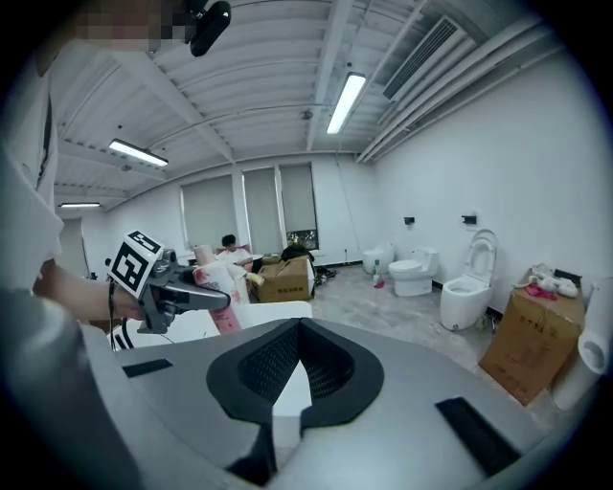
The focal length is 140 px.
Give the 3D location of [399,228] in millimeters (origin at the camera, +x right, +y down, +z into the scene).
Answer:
(1864, -350, 2566)

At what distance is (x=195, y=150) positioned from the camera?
2.107 m

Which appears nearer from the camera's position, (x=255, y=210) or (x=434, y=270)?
(x=434, y=270)

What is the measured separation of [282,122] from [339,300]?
295.4 cm

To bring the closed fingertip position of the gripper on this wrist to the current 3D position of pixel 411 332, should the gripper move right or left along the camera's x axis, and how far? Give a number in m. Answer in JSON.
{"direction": "right", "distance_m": 1.059}

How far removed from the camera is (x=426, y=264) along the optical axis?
1.618 metres

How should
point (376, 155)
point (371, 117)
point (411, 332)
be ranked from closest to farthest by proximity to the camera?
point (411, 332) < point (371, 117) < point (376, 155)

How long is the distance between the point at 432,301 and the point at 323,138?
3397 millimetres

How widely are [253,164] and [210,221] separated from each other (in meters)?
1.664

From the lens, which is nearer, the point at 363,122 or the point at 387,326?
the point at 387,326

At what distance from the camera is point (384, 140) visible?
2.031 meters

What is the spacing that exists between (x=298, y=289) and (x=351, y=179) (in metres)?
2.673

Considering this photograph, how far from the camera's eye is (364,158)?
9.241 ft

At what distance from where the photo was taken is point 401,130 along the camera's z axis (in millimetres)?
1631

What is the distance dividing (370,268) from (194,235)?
402.2 centimetres

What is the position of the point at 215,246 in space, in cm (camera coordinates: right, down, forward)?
(-215.7, 1.3, 311.6)

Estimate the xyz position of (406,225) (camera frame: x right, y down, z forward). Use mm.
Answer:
(1872, -382, 2361)

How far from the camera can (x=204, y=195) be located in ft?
9.619

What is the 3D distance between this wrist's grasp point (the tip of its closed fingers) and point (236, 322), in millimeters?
174

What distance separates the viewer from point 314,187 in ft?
10.094

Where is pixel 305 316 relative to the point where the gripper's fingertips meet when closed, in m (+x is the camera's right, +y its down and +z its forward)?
(0.002, 0.390, 0.750)

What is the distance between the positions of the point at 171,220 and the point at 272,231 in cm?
264.5

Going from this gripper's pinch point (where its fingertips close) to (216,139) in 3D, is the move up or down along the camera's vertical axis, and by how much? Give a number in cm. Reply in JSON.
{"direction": "up", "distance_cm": 185.7}

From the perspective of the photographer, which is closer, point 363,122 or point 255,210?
point 363,122

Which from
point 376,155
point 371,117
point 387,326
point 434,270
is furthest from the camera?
point 376,155

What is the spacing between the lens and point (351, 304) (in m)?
1.818

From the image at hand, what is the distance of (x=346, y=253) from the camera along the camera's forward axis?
330.1 centimetres
